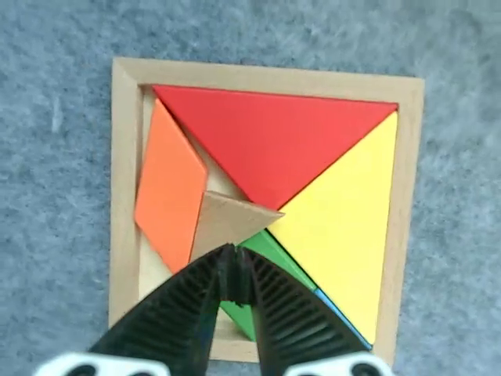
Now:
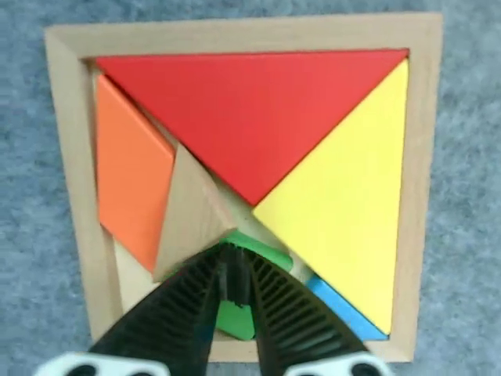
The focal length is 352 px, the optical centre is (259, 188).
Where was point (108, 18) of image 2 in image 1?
[167, 51]
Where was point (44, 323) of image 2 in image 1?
[63, 305]
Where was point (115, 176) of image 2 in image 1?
[154, 178]
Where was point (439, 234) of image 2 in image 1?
[419, 258]
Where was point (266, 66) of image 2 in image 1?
[289, 103]
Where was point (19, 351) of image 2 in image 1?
[35, 332]
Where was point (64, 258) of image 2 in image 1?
[94, 246]
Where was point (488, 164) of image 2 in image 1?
[461, 201]
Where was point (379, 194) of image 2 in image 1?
[371, 215]
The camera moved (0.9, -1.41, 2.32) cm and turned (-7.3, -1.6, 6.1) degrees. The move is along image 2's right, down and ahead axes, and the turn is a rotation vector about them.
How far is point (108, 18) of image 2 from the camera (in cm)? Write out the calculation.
Same point in image 1: (167, 51)
Lens distortion: small
Without the rotation = (167, 51) rotated by (7.3, 1.6, -6.1) degrees = (155, 9)
Shift in x = 155 - 108 = 47 px
Pixels from centre = 155 - 259 = -104 px
Depth = (focal length · move right - pixels from centre · move ahead) / shift = (352 · 0.9 - (-104) · 2.32) / 47 = (316.8 - (-241.28)) / 47 = 558.08 / 47 = 11.9 cm
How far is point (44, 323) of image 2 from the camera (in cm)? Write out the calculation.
Same point in image 1: (63, 305)
Lens distortion: small
Without the rotation = (63, 305) rotated by (7.3, 1.6, -6.1) degrees = (93, 274)
Shift in x = 93 - 44 = 49 px
Pixels from centre = 93 - 259 = -166 px
Depth = (focal length · move right - pixels from centre · move ahead) / shift = (352 · 0.9 - (-166) · 2.32) / 49 = (316.8 - (-385.12)) / 49 = 701.92 / 49 = 14.3 cm
